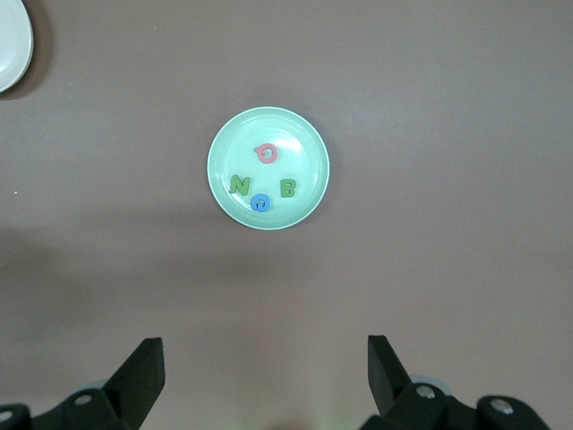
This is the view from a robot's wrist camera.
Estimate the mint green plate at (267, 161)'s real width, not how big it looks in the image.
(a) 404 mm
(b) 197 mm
b
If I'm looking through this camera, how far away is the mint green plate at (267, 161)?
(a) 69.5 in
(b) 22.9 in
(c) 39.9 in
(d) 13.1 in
b
